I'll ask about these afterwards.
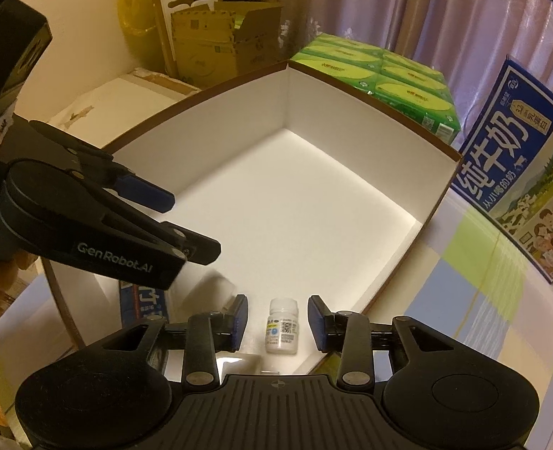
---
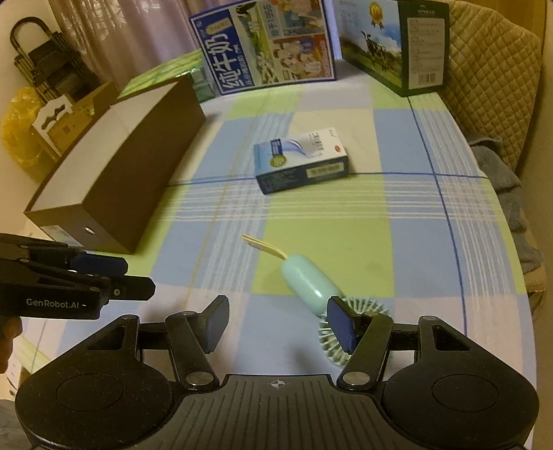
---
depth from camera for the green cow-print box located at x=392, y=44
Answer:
37.4 centimeters
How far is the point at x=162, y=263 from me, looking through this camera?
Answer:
33.3 centimeters
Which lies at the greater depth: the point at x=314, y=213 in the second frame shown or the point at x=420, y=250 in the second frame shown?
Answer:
The point at x=314, y=213 in the second frame shown
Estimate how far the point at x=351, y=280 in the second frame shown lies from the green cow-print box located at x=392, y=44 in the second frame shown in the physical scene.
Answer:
42.8 centimeters
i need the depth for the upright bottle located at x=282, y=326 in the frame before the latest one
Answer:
21.4 centimeters
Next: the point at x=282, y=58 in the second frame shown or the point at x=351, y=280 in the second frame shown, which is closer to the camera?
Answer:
The point at x=351, y=280 in the second frame shown
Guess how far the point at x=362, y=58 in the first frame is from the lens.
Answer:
37.1 centimeters
